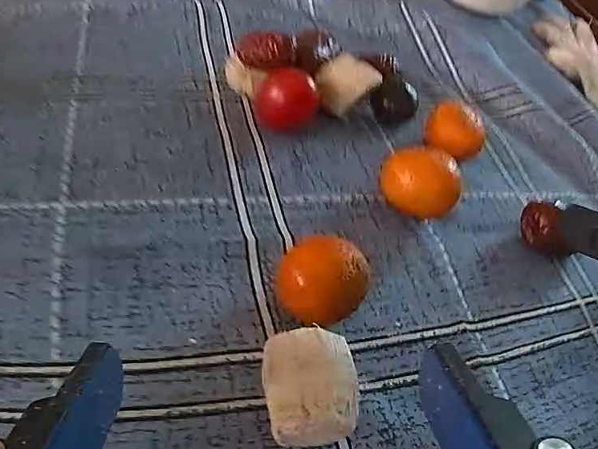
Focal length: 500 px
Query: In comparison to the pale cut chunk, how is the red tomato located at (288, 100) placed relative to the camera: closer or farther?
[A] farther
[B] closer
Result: A
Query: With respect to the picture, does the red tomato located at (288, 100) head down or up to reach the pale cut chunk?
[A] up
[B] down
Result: B
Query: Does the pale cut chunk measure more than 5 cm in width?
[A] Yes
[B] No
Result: B
